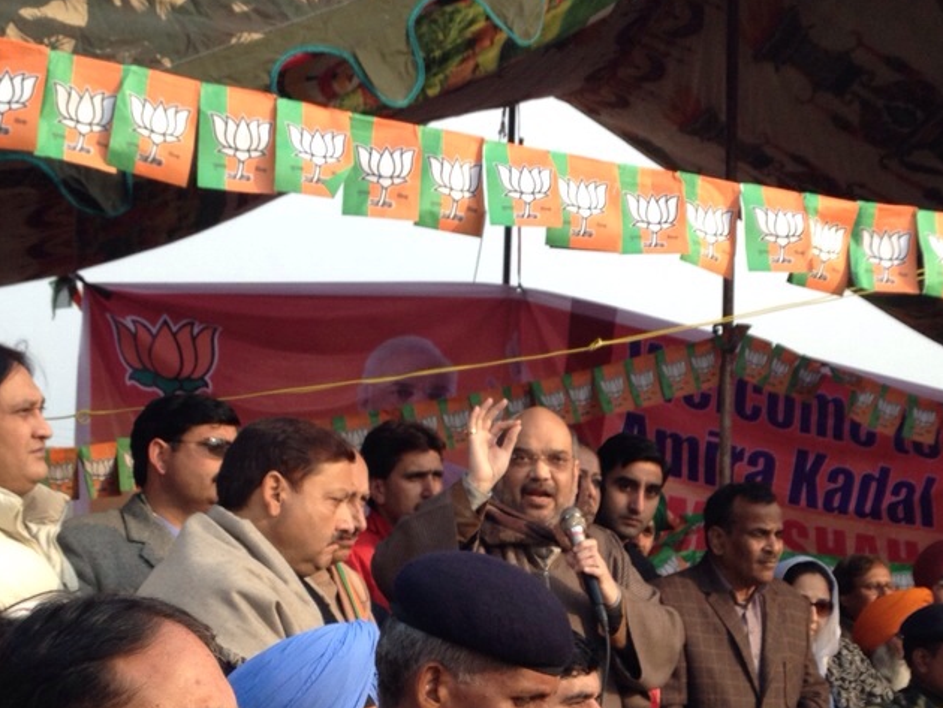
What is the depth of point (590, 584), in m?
4.176
